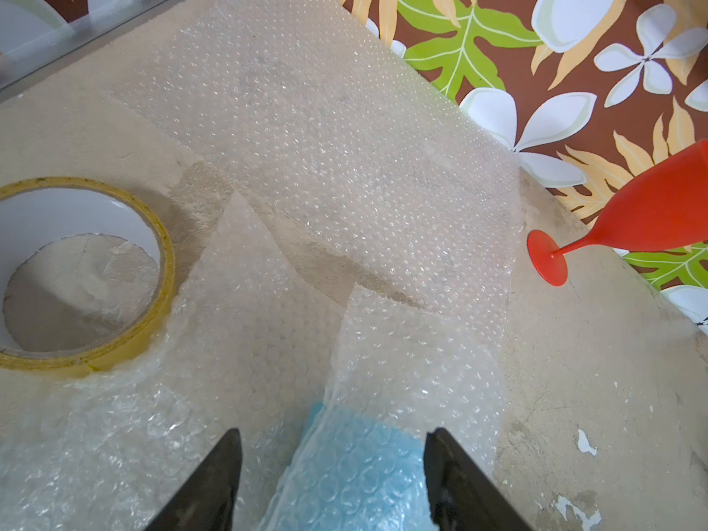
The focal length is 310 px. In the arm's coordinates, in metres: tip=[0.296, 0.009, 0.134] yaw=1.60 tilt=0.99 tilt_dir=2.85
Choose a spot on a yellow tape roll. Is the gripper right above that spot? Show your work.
Yellow tape roll: pixel (1, 205)
Where the gripper would land: (253, 438)
Error right in the image ≈ -0.134 m
Error up in the image ≈ 0.091 m
Image right, in the arm's axes = (cos(yaw), sin(yaw)) = (cos(1.60), sin(1.60)) = (-0.029, 1.000)
Image up, in the arm's axes = (-sin(yaw), cos(yaw)) = (-1.000, -0.029)
Move = error right × image right + error up × image up = -0.134 × (-0.029, 1.000) + 0.091 × (-1.000, -0.029) = (-0.087, -0.137) m
New position = tip + move = (0.296, 0.009) + (-0.087, -0.137) = (0.209, -0.128) m
Distance to move = √((-0.087)² + (-0.137)²) = 0.162 m
Lined up (within 0.02 m)? 0.162 ≥ 0.02, so no
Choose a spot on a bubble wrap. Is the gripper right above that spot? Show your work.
Bubble wrap: pixel (273, 87)
Where the gripper would land: (253, 438)
Error right in the image ≈ -0.016 m, ignoring height (the point only appears right of the landing spot because of the viewpoint)
Error up in the image ≈ 0.288 m
Image right, in the arm's axes = (cos(yaw), sin(yaw)) = (cos(1.60), sin(1.60)) = (-0.029, 1.000)
Image up, in the arm's axes = (-sin(yaw), cos(yaw)) = (-1.000, -0.029)
Move = error right × image right + error up × image up = -0.016 × (-0.029, 1.000) + 0.288 × (-1.000, -0.029) = (-0.288, -0.024) m
New position = tip + move = (0.296, 0.009) + (-0.288, -0.024) = (0.008, -0.015) m
Distance to move = √((-0.288)² + (-0.024)²) = 0.289 m
Lined up (within 0.02 m)? 0.289 ≥ 0.02, so no
